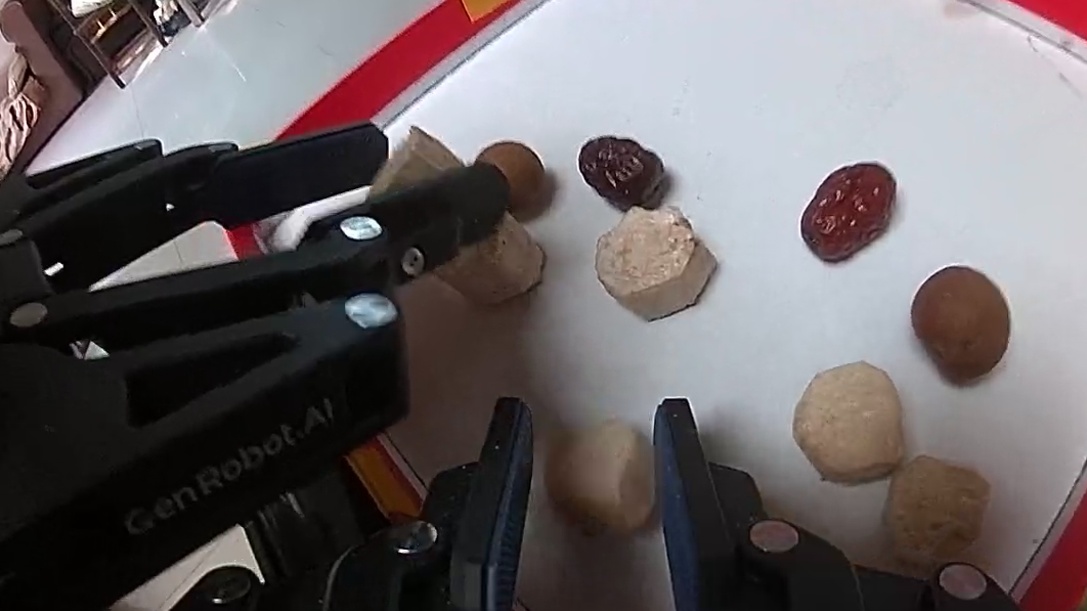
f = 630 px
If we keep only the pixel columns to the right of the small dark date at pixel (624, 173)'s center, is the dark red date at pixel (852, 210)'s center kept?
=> yes
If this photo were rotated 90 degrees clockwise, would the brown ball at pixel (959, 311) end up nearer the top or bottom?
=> bottom
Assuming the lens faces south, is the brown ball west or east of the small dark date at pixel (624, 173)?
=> west
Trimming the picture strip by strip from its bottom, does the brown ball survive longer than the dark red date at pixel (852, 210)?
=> no
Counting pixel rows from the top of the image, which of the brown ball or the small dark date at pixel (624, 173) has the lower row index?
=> the small dark date
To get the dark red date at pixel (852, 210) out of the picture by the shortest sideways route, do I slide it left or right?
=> right
